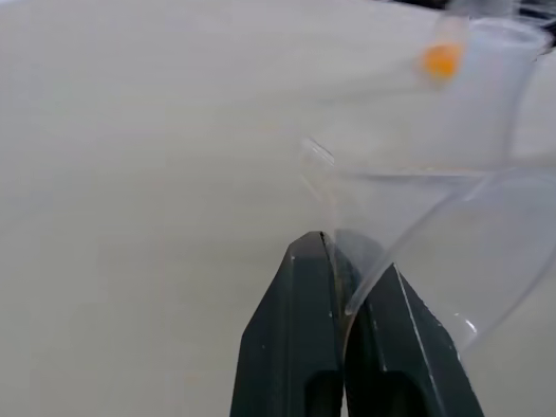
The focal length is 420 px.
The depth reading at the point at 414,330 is 2.5 inches.
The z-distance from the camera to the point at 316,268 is 2.9 inches.
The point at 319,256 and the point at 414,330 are 0.9 inches apart.
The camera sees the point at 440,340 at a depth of 2.5 inches.
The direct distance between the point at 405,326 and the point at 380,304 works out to 0.2 inches.
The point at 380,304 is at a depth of 2.6 inches.
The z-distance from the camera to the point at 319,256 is 3.0 inches.
